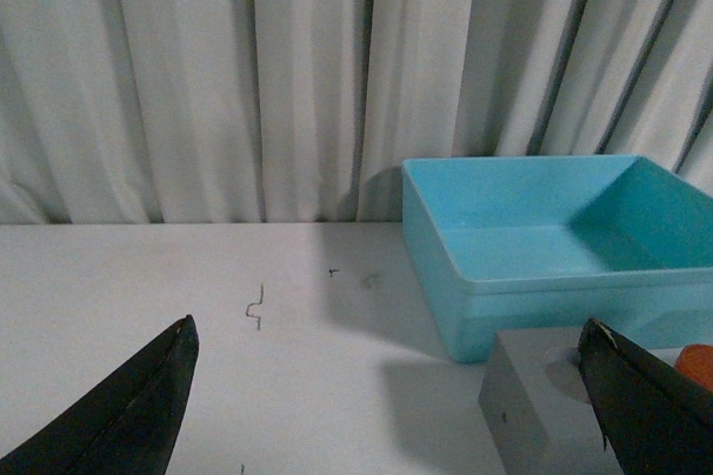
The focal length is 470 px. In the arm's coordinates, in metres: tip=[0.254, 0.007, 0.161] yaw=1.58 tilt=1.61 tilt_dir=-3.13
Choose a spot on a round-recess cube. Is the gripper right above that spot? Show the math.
Round-recess cube: at (542, 422)
Spot straight below the gripper: below the image
Error right in the image ≈ 0.123 m
Error up in the image ≈ 0.115 m
Image right, in the arm's axes = (cos(yaw), sin(yaw)) = (cos(1.58), sin(1.58)) = (-0.009, 1.000)
Image up, in the arm's axes = (-sin(yaw), cos(yaw)) = (-1.000, -0.009)
Move = error right · image right + error up · image up = 0.123 · (-0.009, 1.000) + 0.115 · (-1.000, -0.009) = (-0.116, 0.122) m
New position = tip + move = (0.254, 0.007) + (-0.116, 0.122) = (0.138, 0.129) m
Distance to move = √((-0.116)² + 0.122²) = 0.168 m
Lined up (within 0.02 m)? 0.168 ≥ 0.02, so no
